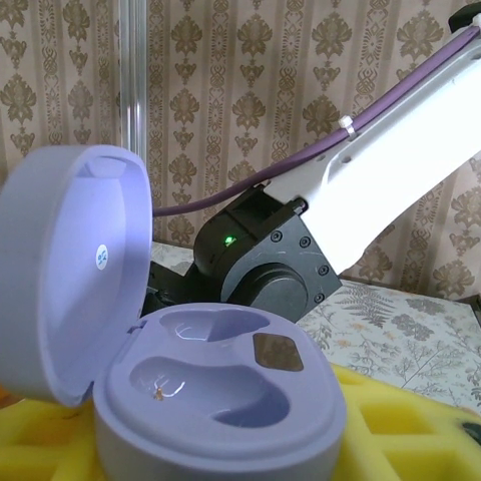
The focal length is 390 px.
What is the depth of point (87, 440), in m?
0.06
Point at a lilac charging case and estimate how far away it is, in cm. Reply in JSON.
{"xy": [206, 391], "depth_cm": 6.7}
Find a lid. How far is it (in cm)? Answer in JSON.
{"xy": [68, 239], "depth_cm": 7.0}
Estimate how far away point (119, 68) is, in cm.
81.3
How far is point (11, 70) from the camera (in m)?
0.58
